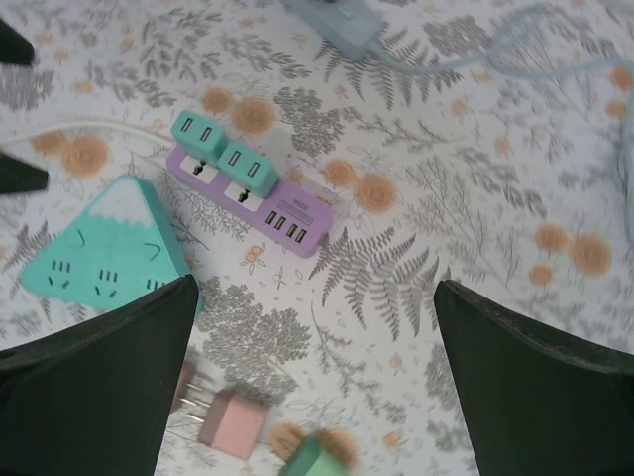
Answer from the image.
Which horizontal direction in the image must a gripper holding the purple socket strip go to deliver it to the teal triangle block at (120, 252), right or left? left
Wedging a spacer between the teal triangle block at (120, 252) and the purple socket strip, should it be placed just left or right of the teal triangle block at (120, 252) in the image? right
